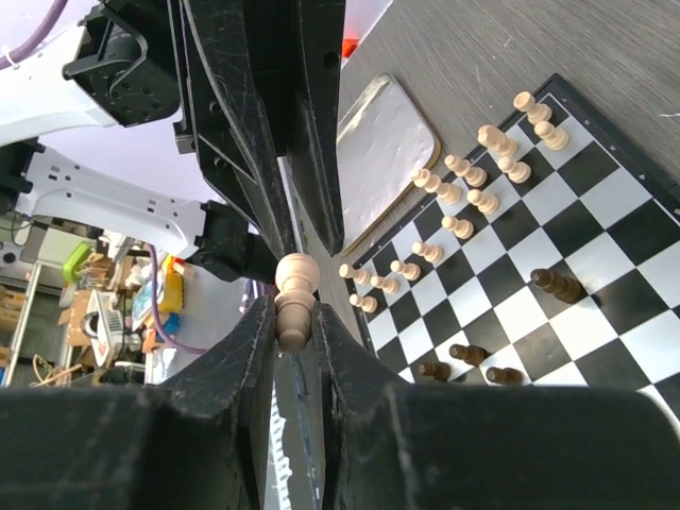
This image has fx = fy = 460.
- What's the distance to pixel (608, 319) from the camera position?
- roughly 30.3 centimeters
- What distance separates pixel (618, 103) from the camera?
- roughly 35.6 centimeters
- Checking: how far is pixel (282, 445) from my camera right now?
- roughly 54.5 centimeters
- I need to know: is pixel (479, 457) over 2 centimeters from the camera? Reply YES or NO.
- YES
